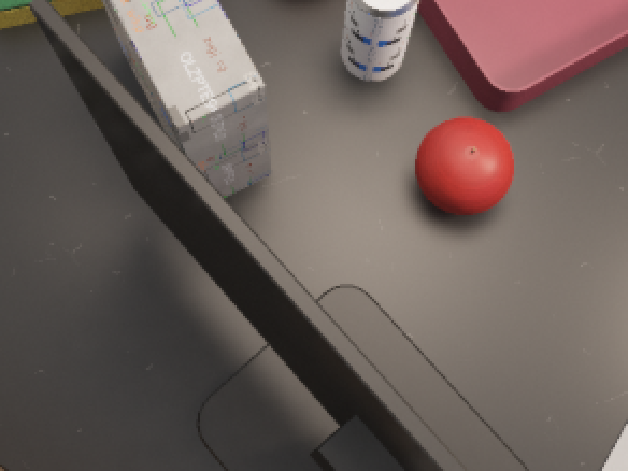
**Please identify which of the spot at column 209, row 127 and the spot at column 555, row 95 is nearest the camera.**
the spot at column 209, row 127

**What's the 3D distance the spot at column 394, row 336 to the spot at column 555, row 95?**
Straight line: 9.8 in.

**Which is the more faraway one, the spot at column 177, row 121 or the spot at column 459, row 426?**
The spot at column 459, row 426 is farther.

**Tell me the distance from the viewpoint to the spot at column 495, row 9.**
Roughly 33.5 in.

